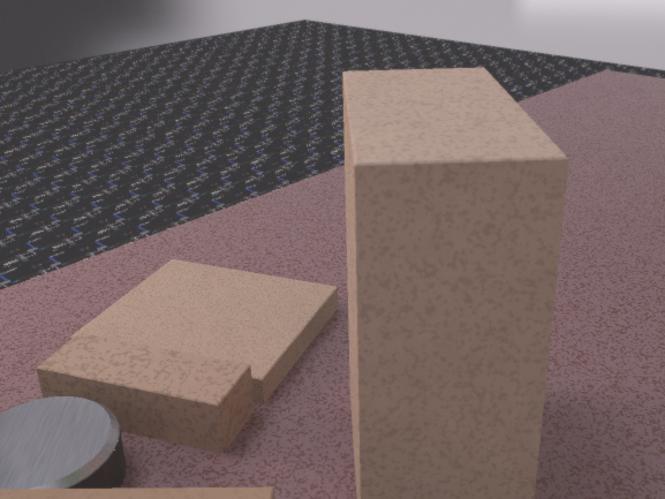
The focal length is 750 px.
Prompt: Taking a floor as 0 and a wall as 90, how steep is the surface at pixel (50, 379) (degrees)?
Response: 90

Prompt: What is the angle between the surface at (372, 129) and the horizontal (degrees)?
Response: 0

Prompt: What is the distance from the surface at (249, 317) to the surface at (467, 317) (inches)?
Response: 11.2

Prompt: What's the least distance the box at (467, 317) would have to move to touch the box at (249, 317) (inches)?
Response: 1.9

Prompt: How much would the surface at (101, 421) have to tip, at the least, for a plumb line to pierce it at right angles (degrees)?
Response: 0

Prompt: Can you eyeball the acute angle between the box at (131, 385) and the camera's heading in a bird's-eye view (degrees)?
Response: 69

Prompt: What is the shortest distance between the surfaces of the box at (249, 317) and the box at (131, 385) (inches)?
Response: 0.3

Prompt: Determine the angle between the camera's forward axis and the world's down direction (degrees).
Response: 64

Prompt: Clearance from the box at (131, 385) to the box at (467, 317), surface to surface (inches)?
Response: 2.5

